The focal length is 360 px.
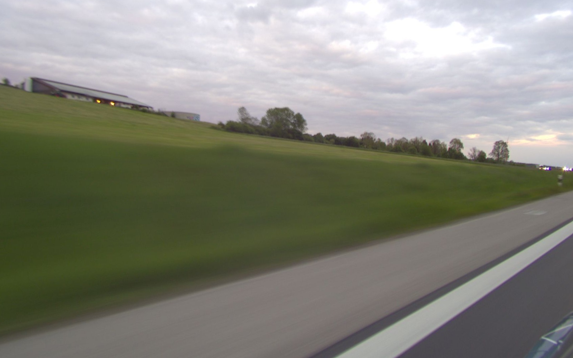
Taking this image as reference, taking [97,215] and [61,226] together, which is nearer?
[61,226]

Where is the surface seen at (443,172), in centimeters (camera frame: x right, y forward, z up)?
(885, 2059, 36)

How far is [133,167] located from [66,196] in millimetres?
2486

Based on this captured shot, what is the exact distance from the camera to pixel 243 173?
10586mm

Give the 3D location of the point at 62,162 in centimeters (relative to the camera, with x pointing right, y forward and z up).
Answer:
(-513, 786, 35)

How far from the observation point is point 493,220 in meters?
9.76

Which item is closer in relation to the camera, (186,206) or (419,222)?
(186,206)

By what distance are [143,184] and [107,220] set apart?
2.14 m

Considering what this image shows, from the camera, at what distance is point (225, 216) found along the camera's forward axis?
7.83 metres

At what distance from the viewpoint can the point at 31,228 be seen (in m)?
5.11

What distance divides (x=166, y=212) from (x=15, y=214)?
2.55 m

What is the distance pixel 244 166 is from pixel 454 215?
6.21 meters

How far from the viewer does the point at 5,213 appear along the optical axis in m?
5.56

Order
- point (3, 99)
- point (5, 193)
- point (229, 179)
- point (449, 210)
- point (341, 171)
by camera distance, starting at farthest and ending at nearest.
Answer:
point (3, 99) > point (341, 171) > point (449, 210) > point (229, 179) > point (5, 193)

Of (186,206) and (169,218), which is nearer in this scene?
(169,218)

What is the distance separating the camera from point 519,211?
1168 cm

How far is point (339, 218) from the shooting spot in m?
8.32

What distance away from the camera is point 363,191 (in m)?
12.2

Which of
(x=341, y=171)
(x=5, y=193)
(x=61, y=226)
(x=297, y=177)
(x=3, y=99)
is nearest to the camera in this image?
(x=61, y=226)

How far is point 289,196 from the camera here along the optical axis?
996cm

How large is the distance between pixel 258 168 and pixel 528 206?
31.8ft

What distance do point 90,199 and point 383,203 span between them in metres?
6.95

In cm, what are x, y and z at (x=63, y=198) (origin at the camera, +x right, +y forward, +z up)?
(-425, 658, -36)
